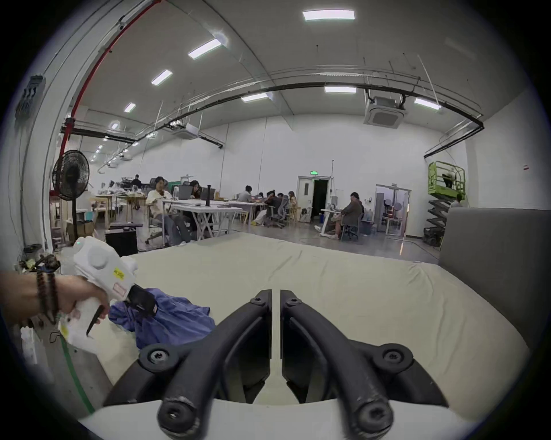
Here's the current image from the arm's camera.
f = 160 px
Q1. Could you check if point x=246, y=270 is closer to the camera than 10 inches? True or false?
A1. False.

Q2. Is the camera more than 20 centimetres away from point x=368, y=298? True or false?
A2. True.

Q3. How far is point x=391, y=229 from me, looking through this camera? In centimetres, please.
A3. Approx. 591.8 centimetres.

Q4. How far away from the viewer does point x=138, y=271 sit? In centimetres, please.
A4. Approx. 54.1 centimetres.

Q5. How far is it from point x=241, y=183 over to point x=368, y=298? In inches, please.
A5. Approx. 328.7 inches.

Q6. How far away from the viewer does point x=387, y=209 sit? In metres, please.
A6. Approx. 6.001 metres.

